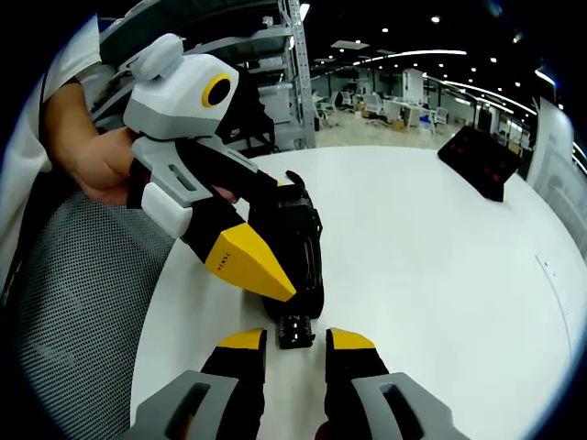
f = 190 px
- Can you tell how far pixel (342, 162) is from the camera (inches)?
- About 15.4 in
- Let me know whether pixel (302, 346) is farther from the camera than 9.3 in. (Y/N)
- N
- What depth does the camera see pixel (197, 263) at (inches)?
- About 8.5 in
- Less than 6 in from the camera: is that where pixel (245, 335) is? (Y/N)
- Y
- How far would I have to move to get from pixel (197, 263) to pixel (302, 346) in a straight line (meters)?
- About 0.162 m
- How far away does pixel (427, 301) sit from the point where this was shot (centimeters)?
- About 14.4 cm
